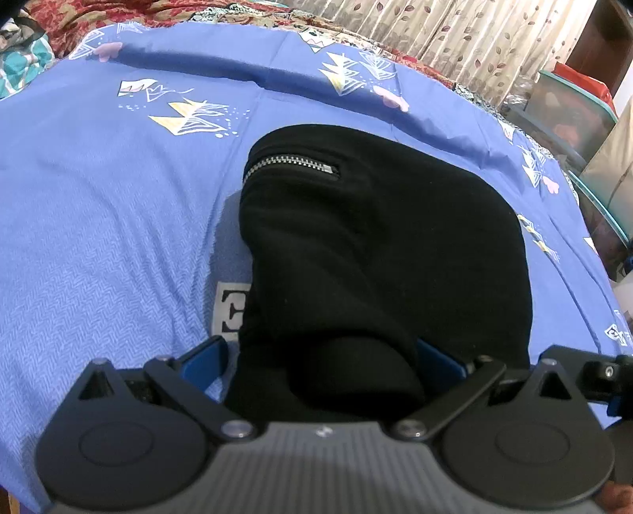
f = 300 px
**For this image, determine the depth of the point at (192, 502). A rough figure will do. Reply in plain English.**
3 centimeters, roughly.

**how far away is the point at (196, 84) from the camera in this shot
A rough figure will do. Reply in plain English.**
That's 35 centimeters.

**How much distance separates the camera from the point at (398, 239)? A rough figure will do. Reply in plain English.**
It's 16 centimeters away.

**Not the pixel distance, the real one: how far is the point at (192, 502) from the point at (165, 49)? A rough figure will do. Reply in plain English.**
roughly 62 centimeters

